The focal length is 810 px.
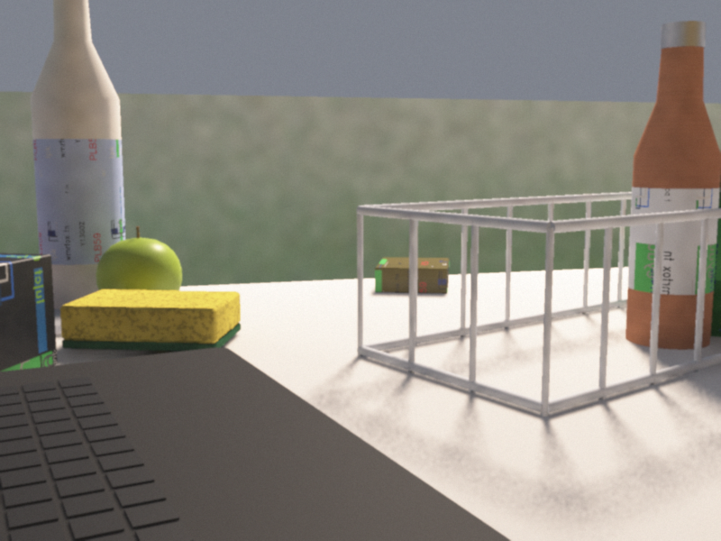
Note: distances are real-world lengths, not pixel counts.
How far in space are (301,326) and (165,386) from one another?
0.726 feet

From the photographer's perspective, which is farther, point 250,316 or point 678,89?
point 250,316

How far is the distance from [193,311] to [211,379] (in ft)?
0.35

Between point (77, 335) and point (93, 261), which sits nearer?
point (77, 335)

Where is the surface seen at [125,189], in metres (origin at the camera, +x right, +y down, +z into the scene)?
(-0.338, -0.116, 1.175)

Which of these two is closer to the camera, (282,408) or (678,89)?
(282,408)

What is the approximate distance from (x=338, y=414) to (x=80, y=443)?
138mm

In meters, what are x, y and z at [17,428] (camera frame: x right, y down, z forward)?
(-0.160, 0.074, 0.381)

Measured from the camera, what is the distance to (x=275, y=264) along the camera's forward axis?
1247mm

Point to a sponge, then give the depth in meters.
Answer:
(150,320), 0.570 meters

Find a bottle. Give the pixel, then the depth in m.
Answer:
(674,185), 0.571 m

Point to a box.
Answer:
[398, 275]

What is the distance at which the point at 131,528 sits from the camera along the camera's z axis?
0.28 m

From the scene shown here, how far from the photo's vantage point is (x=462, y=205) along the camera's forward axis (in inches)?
23.99

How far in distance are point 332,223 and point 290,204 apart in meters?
0.07

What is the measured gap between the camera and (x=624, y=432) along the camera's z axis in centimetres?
41.3

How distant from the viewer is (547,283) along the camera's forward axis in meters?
0.43

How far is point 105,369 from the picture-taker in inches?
19.28

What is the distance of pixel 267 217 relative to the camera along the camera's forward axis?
123.4 cm

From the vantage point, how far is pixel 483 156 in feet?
4.31
